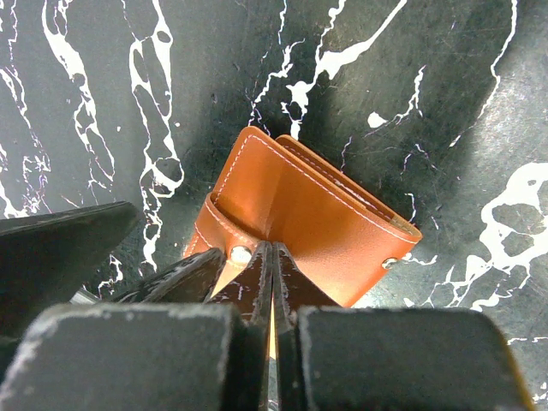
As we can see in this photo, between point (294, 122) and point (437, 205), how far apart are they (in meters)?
0.065

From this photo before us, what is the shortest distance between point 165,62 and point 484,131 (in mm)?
131

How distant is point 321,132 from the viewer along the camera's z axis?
5.30 inches

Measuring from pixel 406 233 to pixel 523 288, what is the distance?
0.052 meters

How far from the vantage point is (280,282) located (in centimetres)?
9.8

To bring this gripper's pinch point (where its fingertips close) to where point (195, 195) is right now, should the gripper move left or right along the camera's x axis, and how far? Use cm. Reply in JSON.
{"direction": "left", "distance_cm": 4.1}

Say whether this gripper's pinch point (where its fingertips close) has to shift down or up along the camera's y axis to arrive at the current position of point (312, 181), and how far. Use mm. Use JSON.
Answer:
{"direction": "up", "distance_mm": 30}

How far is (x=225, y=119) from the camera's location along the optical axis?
0.149m

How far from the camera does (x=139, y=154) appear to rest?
178 millimetres

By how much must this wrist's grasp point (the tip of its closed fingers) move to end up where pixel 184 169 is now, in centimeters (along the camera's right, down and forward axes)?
(-4.5, -3.9, 2.1)

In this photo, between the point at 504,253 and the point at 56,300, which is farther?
the point at 56,300

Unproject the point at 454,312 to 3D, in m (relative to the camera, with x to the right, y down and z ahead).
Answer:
(0.018, 0.011, 0.035)

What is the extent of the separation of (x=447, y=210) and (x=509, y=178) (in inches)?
0.90

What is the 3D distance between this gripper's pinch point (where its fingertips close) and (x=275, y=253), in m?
0.019

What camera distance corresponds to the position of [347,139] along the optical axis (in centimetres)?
13.2

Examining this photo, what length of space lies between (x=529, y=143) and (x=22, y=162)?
278mm

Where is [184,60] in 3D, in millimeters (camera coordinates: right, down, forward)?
(-40, -65, 145)

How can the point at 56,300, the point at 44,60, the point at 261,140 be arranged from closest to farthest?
the point at 261,140 → the point at 56,300 → the point at 44,60

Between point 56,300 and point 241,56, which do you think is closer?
point 241,56

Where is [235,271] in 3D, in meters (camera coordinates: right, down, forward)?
(-0.020, 0.029, 0.156)

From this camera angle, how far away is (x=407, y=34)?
0.360 feet

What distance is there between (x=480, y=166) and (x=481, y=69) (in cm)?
3.2

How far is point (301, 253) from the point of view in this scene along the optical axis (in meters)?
0.143

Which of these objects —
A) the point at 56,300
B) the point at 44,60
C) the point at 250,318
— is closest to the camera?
the point at 250,318

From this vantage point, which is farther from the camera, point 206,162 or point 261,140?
point 206,162

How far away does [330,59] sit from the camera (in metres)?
0.122

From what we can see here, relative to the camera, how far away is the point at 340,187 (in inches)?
5.23
